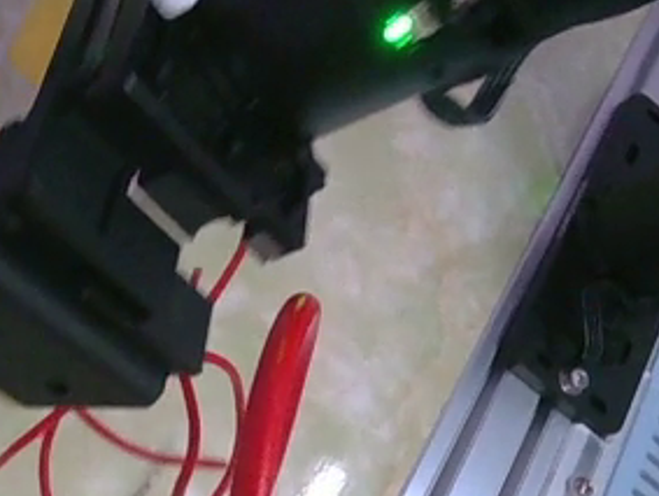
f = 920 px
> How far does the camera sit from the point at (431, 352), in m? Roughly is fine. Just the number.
0.42
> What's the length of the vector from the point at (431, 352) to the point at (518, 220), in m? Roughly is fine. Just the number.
0.10
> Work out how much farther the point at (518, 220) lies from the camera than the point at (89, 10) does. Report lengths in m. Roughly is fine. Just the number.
0.29
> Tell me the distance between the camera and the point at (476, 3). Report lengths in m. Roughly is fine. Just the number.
0.18
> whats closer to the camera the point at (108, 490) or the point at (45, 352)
point at (45, 352)
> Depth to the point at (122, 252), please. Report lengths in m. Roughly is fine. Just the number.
0.18
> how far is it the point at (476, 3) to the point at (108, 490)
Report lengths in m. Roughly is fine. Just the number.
0.23
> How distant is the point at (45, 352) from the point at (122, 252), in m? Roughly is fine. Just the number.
0.03
